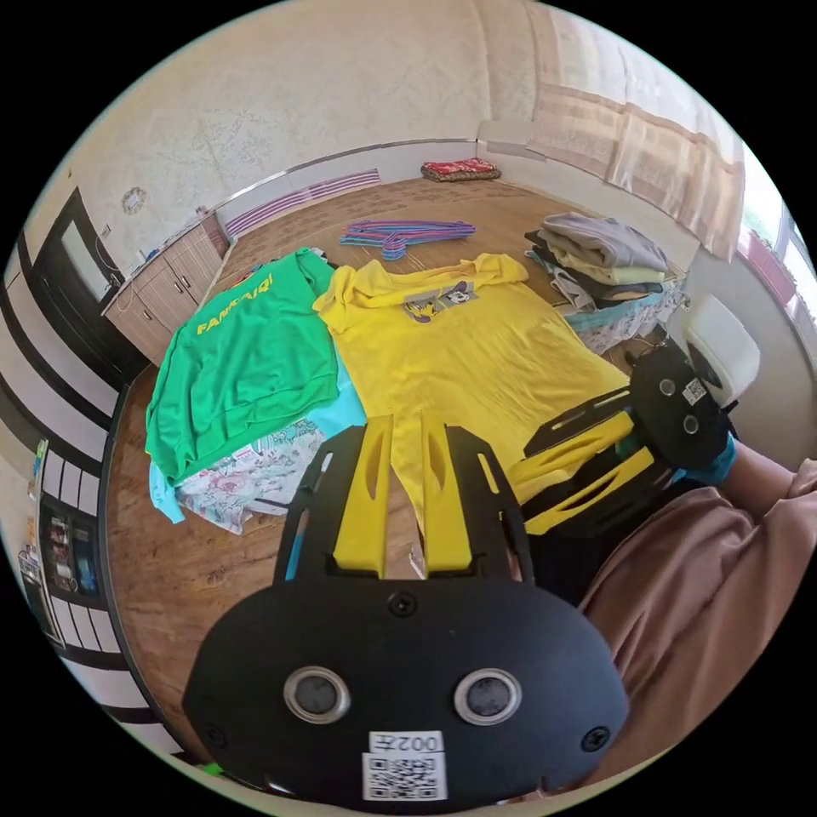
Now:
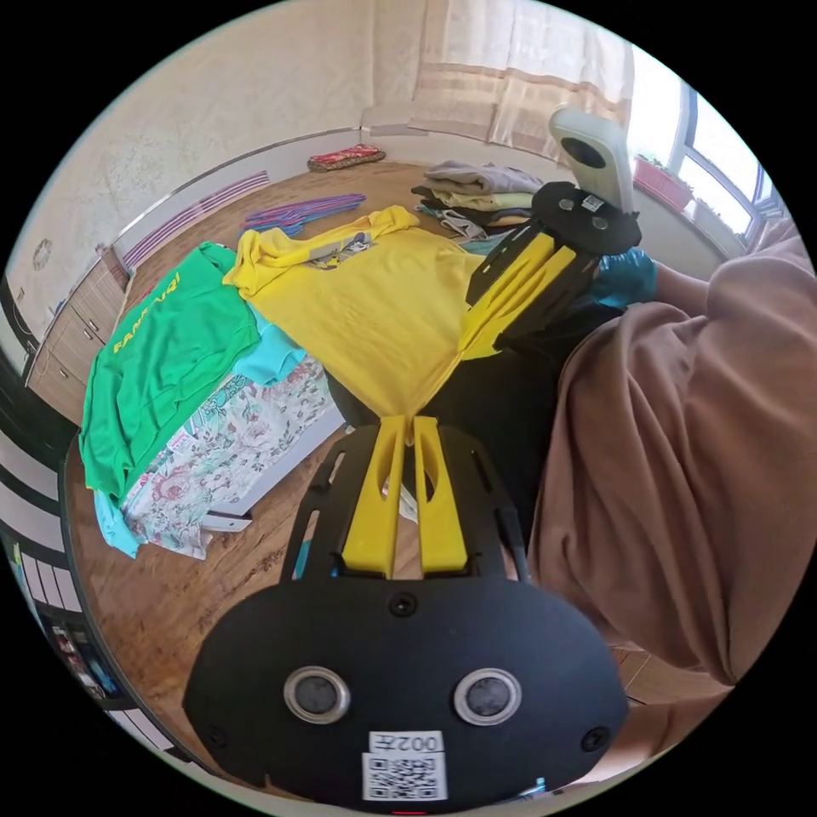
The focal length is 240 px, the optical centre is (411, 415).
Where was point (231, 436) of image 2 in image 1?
[293, 458]
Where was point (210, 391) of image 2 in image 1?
[282, 425]
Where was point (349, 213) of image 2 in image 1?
[456, 244]
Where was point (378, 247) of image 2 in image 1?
[478, 302]
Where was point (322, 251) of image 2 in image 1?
[419, 296]
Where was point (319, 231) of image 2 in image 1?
[421, 263]
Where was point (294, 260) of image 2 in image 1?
[388, 302]
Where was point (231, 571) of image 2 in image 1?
[258, 544]
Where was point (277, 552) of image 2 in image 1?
hidden
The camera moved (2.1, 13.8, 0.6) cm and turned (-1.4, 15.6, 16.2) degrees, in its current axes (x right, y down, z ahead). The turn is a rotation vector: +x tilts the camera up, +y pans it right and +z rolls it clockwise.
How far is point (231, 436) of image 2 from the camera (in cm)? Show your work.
Same point in image 1: (293, 458)
Lens distortion: too large to triangulate
Depth by eye: about 43.1 cm
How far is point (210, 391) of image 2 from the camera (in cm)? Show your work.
Same point in image 1: (282, 425)
Lens distortion: too large to triangulate
Depth by eye: about 34.5 cm
